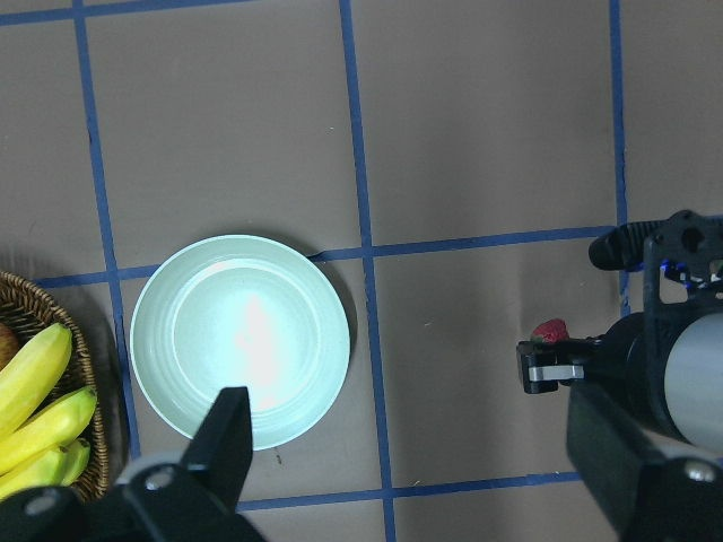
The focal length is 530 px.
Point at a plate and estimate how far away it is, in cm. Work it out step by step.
Pixel: (237, 311)
Edge pixels: (133, 320), (348, 359)
Apparent span = √((348 - 133)² + (359 - 320)²) = 219 px
Physical span ≈ 19.5 cm
Depth = focal length × physical span / apparent span = 530 × 19.5 / 219 = 47.2 cm
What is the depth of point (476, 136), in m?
0.481
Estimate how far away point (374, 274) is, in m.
0.493
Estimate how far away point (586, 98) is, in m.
0.479
